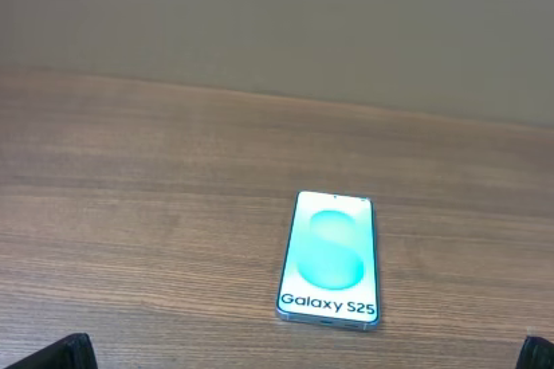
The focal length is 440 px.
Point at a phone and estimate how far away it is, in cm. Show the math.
Position in the image: (329, 282)
Endpoints: (286, 254), (376, 265)
Size in pixels = sqrt((376 - 286)^2 + (265 - 254)^2) = 91 px
Actual size: about 6.9 cm
Distance = focal length * actual size / size in pixels = 440 * 6.9 / 91 = 33.4 cm
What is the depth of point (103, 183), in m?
0.383
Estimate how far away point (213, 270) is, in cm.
31.5
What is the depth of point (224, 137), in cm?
48.2
